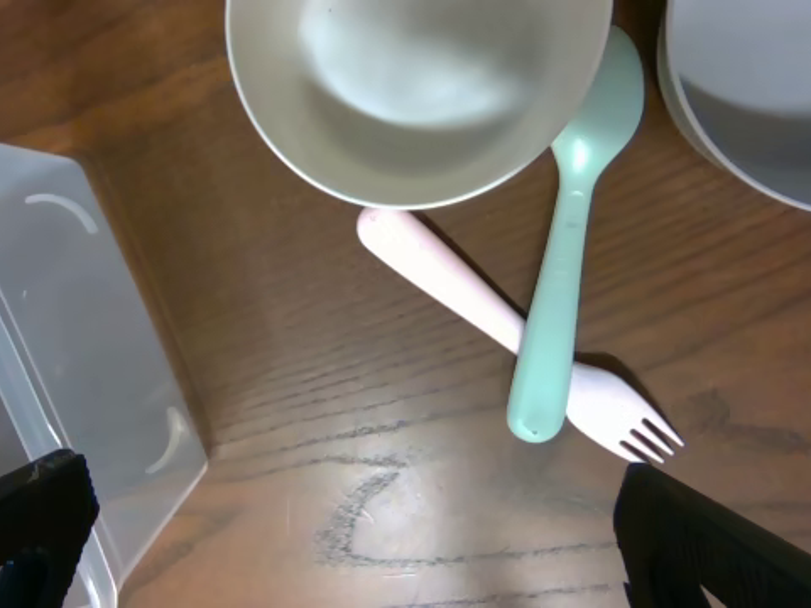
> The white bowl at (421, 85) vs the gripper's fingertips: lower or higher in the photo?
higher
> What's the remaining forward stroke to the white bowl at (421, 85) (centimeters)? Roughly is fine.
16 centimeters
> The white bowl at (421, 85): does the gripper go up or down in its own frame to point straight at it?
up
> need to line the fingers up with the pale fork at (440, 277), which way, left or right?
right
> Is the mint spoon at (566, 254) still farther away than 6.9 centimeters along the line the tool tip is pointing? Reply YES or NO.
YES
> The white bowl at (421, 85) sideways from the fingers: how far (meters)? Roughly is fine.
right: 0.03 meters
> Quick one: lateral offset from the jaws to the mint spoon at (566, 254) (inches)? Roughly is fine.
right: 3 inches
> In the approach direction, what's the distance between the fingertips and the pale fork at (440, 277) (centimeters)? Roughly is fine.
14 centimeters
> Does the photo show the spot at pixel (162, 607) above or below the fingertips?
below
